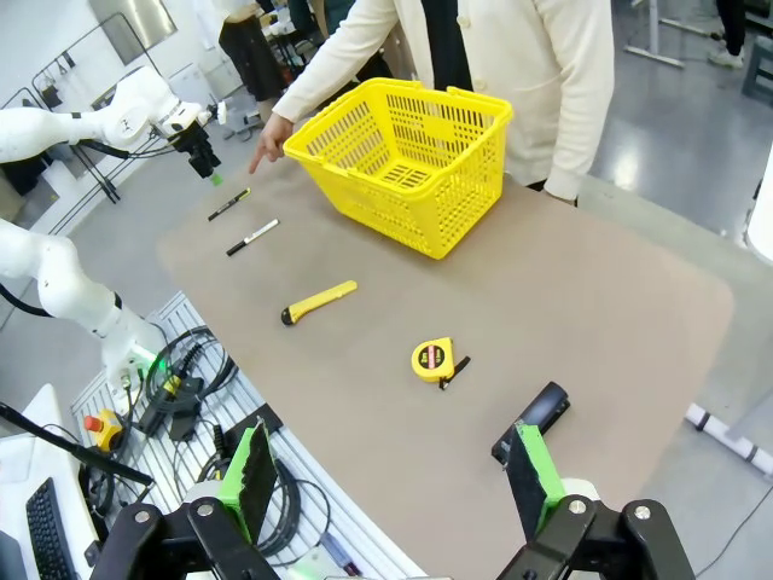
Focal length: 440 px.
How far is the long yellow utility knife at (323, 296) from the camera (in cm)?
76.2
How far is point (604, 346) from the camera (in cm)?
55.8
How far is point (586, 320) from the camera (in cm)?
58.9
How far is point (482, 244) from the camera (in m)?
0.729
